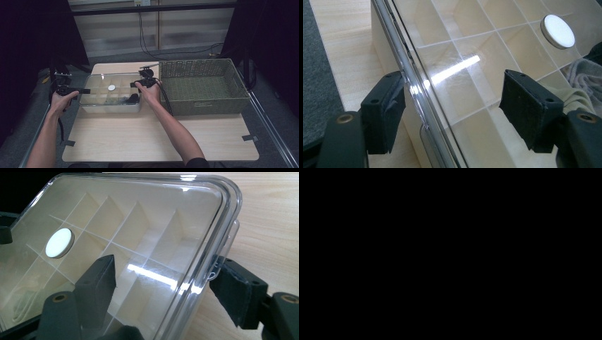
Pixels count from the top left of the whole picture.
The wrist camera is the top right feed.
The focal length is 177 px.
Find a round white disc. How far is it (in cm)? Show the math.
Position in the image: (558, 31)
Edges: (543, 18), (571, 46)
Size in the image = sqrt((571 - 543)^2 + (46 - 18)^2) = 40 px
Real size ≈ 3.4 cm
Distance = focal length * real size / size in the image = 177 * 3.4 / 40 = 15.0 cm
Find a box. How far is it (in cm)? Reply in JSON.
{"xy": [476, 35], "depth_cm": 17.1}
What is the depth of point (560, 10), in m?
0.273
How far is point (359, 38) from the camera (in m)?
0.181
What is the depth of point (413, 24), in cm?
20.7
